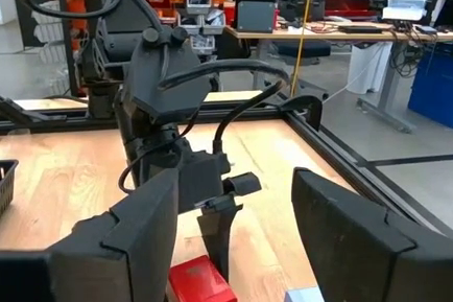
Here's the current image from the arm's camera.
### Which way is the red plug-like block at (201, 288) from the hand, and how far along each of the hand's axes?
left: 0.4 inches; down: 6.9 inches; forward: 4.8 inches

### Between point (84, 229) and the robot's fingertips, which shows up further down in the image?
point (84, 229)

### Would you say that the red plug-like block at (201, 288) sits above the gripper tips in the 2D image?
no

